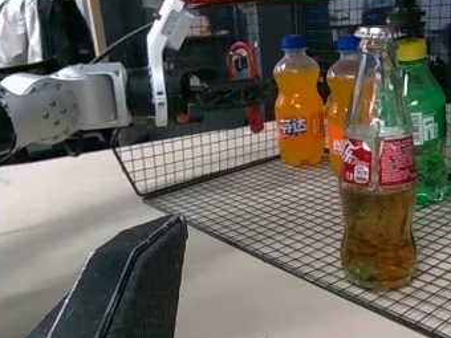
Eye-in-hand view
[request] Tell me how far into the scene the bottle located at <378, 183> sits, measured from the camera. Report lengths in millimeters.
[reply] Looking through the camera, the bottle located at <378, 183> is about 349 millimeters away.
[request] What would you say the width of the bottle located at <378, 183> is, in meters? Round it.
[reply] The bottle located at <378, 183> is roughly 0.05 meters across.
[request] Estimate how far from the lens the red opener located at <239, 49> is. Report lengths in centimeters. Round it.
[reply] The red opener located at <239, 49> is at a depth of 60 centimeters.
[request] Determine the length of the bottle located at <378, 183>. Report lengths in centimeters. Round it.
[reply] From one end to the other, the bottle located at <378, 183> is roughly 18 centimeters.
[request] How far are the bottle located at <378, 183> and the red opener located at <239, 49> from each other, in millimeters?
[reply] The distance from the bottle located at <378, 183> to the red opener located at <239, 49> is 315 millimeters.
